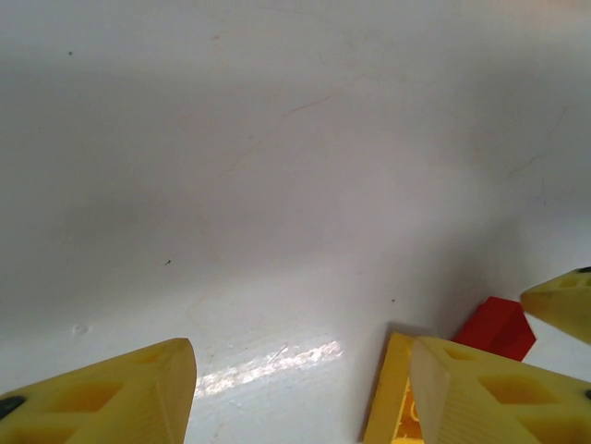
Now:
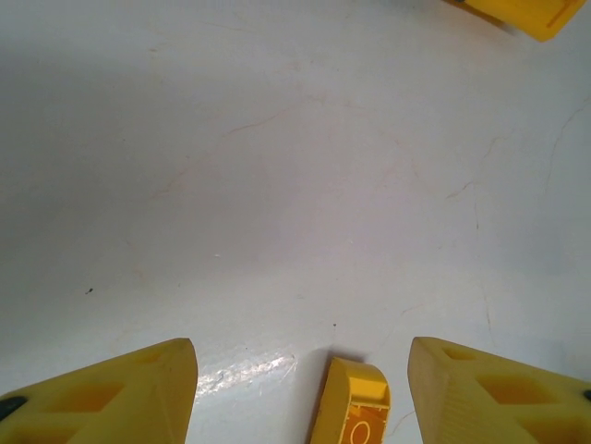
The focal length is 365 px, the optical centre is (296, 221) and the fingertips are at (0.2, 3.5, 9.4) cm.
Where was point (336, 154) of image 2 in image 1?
[392, 131]
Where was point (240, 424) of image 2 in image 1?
[303, 390]
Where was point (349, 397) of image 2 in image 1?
[408, 370]
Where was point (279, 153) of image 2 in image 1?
[335, 132]
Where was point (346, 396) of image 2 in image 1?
[406, 369]
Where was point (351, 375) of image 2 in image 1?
[410, 349]
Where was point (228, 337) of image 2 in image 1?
[291, 308]
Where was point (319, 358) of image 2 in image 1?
[379, 332]
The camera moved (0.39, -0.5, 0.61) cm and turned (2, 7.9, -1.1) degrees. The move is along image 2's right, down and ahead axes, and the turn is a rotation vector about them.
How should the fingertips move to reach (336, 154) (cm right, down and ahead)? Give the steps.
In image 1: (392, 131)
Lens distortion: small
Without the rotation = (392, 131) rotated by (-2, -7.9, 1.1) degrees = (341, 148)
Disparity in y = 148 - 154 = -6 px, too small to triangulate
Depth by eye ≈ 20.2 cm
Right of the camera = (x - centre x) · depth / focal length = (336 - 296) · 20.2 / 365 = 2.2 cm
Down from the camera = (y - centre y) · depth / focal length = (154 - 221) · 20.2 / 365 = -3.7 cm
Offset = (right, down, depth) - fingertips = (2.2, -3.7, 20.2) - (0.2, 3.5, 9.4) = (2.0, -7.2, 10.8) cm
Between the fingers? no
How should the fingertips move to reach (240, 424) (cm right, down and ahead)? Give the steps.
In image 1: (303, 390)
Lens distortion: small
Without the rotation = (303, 390) rotated by (-2, -7.9, 1.1) degrees = (249, 407)
Disparity in y = 407 - 424 = -17 px
Pixels from centre = 407 - 221 = 186 px
Depth = (focal length · move down - pixels from centre · move ahead) / disparity = (365 · (-0.5) - 186 · 0.61) / (-17) = (-182.5 - 113.46) / (-17) = -295.96 / (-17) = 17.4 cm
Right of the camera = (x - centre x) · depth / focal length = (240 - 296) · 17.4 / 365 = -2.7 cm
Down from the camera = (y - centre y) · depth / focal length = (424 - 221) · 17.4 / 365 = 9.7 cm
Offset = (right, down, depth) - fingertips = (-2.7, 9.7, 17.4) - (0.2, 3.5, 9.4) = (-2.9, 6.2, 8.0) cm
Between the fingers? no
